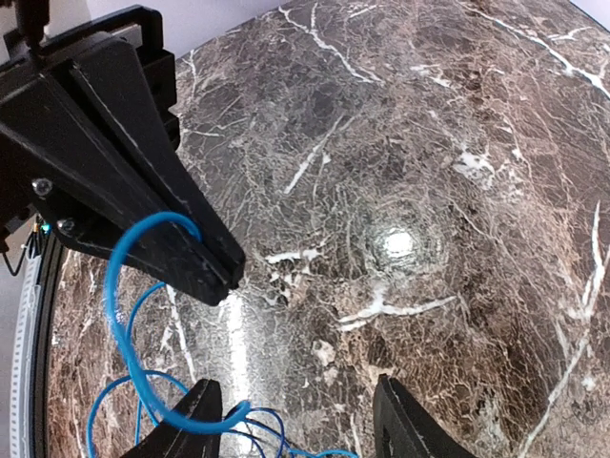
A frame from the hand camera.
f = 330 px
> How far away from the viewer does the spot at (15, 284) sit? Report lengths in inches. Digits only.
16
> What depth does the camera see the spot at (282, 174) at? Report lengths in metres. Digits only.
0.26
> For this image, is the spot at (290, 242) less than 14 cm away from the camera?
No.
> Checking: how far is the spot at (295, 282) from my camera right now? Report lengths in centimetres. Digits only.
21
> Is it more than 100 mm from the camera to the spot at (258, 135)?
Yes.
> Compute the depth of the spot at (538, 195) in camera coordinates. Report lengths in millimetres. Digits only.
171
